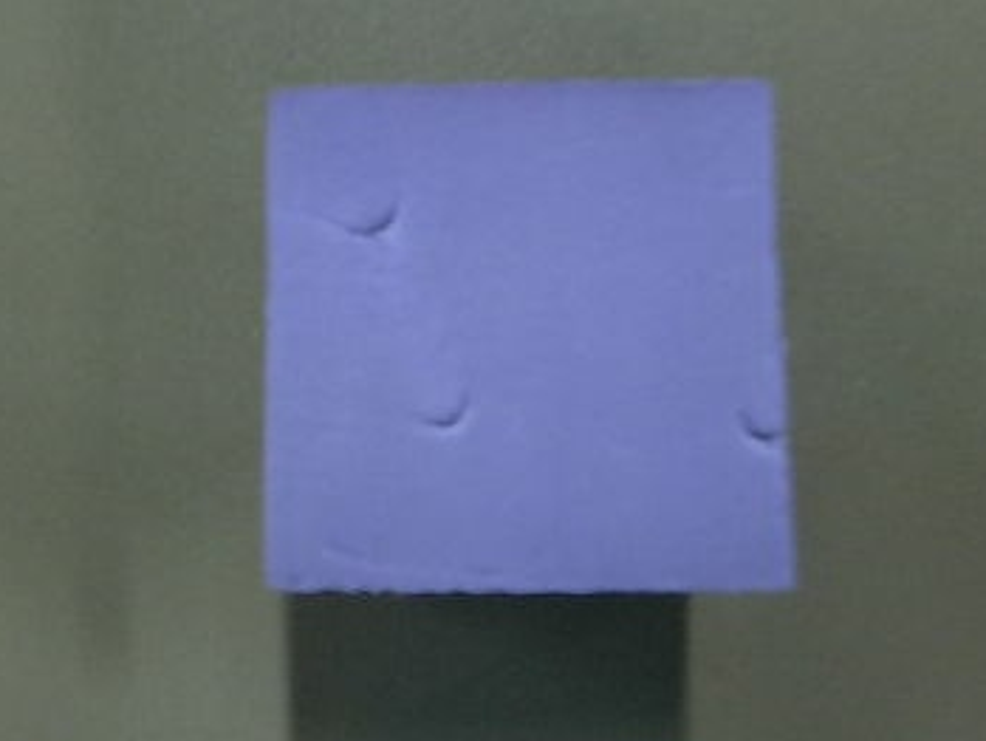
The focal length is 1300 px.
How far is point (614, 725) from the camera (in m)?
0.207
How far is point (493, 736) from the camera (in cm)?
20.8
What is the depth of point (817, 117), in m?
0.217
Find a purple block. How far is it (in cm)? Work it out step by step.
Pixel: (529, 349)
Edges: (269, 336), (778, 336)
Size in the image = 778 − 269 = 509 px
Actual size ≈ 6.0 cm
Depth = focal length × actual size / size in the image = 1300 × 6.0 / 509 = 15.3 cm
